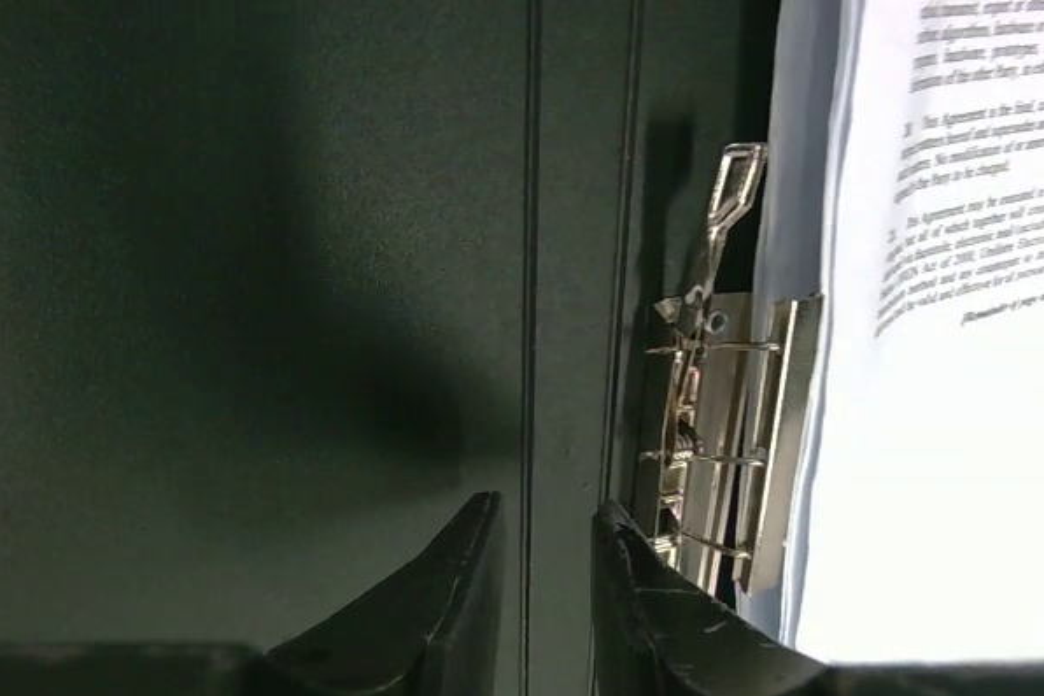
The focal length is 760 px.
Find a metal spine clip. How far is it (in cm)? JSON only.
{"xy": [727, 377], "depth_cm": 16.0}
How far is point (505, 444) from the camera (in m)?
0.160
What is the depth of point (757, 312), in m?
0.157
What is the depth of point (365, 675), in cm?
6.7
